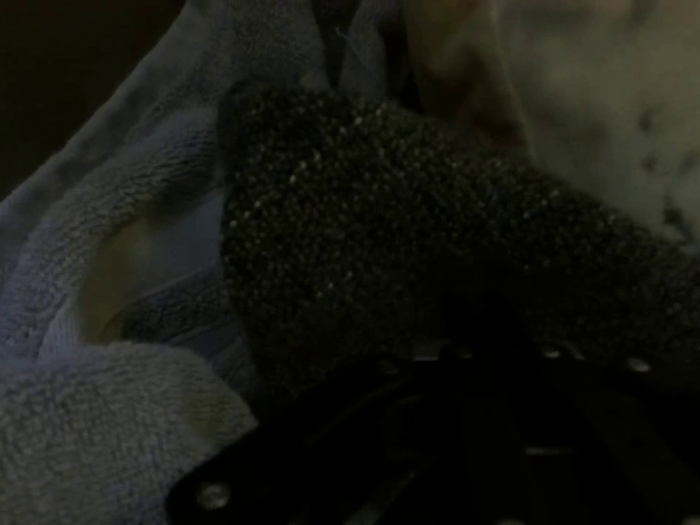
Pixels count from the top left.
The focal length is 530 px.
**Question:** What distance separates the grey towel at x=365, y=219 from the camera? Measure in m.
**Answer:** The grey towel at x=365, y=219 is at a depth of 0.142 m.

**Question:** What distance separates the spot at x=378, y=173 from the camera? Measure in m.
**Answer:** The spot at x=378, y=173 is at a depth of 0.138 m.

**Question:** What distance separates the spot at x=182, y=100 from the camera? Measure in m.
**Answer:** The spot at x=182, y=100 is at a depth of 0.226 m.

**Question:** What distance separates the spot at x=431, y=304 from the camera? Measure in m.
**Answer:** The spot at x=431, y=304 is at a depth of 0.152 m.

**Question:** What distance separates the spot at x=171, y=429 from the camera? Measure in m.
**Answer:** The spot at x=171, y=429 is at a depth of 0.125 m.

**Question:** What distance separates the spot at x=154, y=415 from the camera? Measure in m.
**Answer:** The spot at x=154, y=415 is at a depth of 0.124 m.

